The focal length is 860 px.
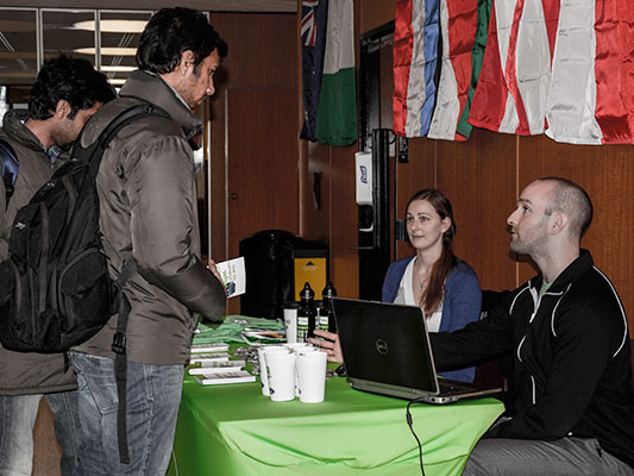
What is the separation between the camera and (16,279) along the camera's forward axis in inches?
85.3

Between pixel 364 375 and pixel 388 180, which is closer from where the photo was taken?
pixel 364 375

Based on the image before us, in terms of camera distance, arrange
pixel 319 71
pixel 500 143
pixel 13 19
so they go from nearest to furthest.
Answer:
1. pixel 500 143
2. pixel 319 71
3. pixel 13 19

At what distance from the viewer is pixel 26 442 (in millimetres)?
2620

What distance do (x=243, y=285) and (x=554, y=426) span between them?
1.13 meters

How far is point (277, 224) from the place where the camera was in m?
9.12

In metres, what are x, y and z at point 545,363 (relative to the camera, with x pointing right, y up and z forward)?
(0.70, -0.38, 2.63)

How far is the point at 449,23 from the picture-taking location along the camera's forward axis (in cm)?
450

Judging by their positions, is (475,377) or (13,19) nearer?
(475,377)

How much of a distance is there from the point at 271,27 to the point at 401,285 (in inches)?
233

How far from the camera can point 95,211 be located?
212 centimetres

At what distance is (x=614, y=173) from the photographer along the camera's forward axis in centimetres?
336

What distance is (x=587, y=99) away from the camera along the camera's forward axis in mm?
3335

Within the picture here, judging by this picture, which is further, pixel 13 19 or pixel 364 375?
pixel 13 19

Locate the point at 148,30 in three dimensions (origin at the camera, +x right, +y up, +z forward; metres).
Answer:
(-0.44, 0.55, 2.25)

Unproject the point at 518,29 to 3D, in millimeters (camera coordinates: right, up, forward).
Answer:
(884, 919, 3791)

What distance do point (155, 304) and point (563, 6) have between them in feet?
7.12

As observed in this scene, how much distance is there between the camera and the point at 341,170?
23.3 feet

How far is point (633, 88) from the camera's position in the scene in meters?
3.11

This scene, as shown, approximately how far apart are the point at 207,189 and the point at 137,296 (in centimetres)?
715

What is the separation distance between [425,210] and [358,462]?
1691mm

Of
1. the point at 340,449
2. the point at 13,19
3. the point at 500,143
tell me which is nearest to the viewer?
the point at 340,449

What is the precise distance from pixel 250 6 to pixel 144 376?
7147 mm
